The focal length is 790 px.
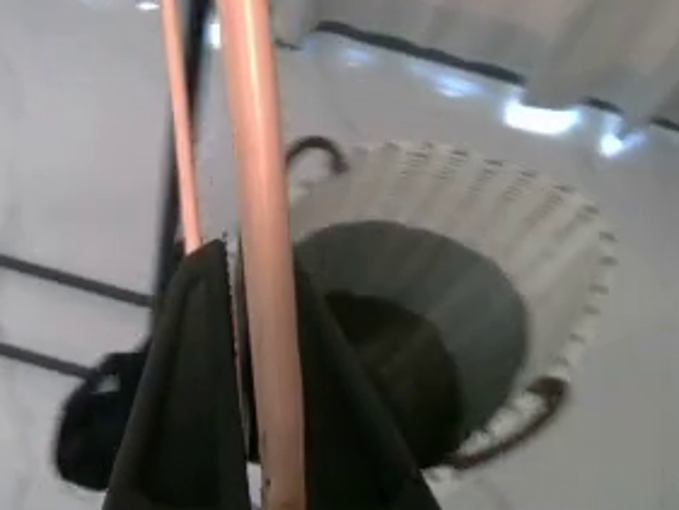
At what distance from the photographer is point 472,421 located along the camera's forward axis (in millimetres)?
1010

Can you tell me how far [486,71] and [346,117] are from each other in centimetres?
30.5

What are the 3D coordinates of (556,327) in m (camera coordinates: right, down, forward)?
(0.226, 0.079, 0.903)

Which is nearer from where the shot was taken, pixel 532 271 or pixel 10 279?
pixel 532 271

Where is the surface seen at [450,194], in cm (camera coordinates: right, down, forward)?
(12.1, -6.9, 94.9)

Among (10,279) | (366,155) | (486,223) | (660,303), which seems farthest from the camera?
(660,303)

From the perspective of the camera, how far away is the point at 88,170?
1.295 meters

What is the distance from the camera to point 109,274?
1.206 meters

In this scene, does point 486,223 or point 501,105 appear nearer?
point 486,223

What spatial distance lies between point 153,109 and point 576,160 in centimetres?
79.4

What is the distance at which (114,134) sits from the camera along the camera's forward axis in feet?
4.420

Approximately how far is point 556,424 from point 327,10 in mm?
840

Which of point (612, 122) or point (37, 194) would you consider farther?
point (612, 122)

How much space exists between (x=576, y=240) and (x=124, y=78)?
2.851ft

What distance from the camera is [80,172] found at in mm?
1288

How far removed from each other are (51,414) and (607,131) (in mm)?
1165

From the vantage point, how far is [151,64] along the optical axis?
1.444m

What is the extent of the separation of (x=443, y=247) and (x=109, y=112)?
0.685 meters

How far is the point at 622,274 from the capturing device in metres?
1.477

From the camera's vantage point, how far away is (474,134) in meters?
1.559

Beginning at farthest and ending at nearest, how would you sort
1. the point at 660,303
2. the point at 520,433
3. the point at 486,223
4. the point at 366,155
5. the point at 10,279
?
the point at 660,303 → the point at 10,279 → the point at 486,223 → the point at 366,155 → the point at 520,433

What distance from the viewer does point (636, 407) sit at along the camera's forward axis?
52.99 inches

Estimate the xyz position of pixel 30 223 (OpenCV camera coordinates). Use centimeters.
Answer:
(-50.2, -5.3, 121.2)
